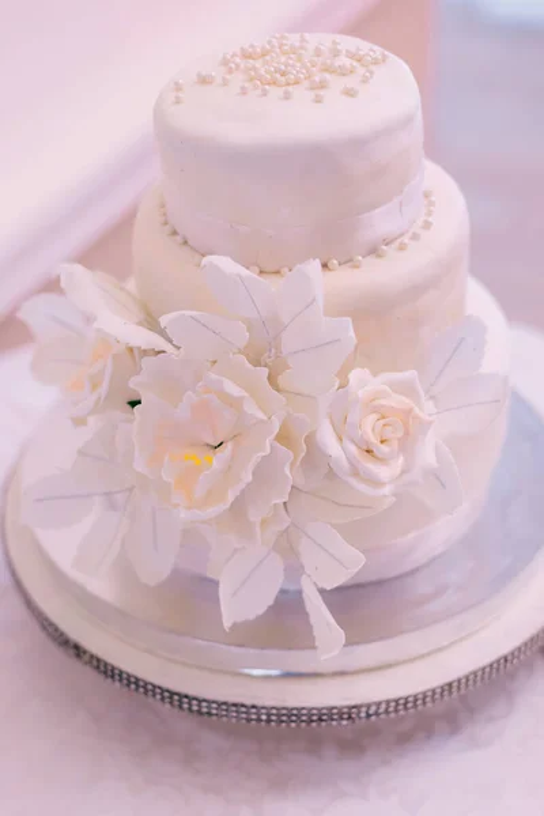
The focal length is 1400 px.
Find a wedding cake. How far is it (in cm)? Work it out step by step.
Position in the image: (276, 350)
Edges: (173, 616), (358, 40)
Apparent span = sqrt((358 - 173)**2 + (616 - 40)**2) = 605 px
Physical span ~ 33.3 cm
Depth = focal length * physical span / apparent span = 1400 * 33.3 / 605 = 77.1 cm
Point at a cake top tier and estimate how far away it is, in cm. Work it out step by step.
Position in the image: (291, 151)
Edges: (163, 165), (422, 138)
Apparent span = sqrt((422 - 163)**2 + (165 - 138)**2) = 260 px
Physical span ~ 14.3 cm
Depth = focal length * physical span / apparent span = 1400 * 14.3 / 260 = 77.0 cm
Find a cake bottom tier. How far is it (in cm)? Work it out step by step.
Position in the image: (410, 514)
Edges: (298, 585), (507, 324)
Apparent span = sqrt((507 - 298)**2 + (585 - 324)**2) = 334 px
Physical span ~ 20.3 cm
Depth = focal length * physical span / apparent span = 1400 * 20.3 / 334 = 85.1 cm
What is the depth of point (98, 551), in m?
0.805
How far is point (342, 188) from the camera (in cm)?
75.8
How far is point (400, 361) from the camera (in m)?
0.788
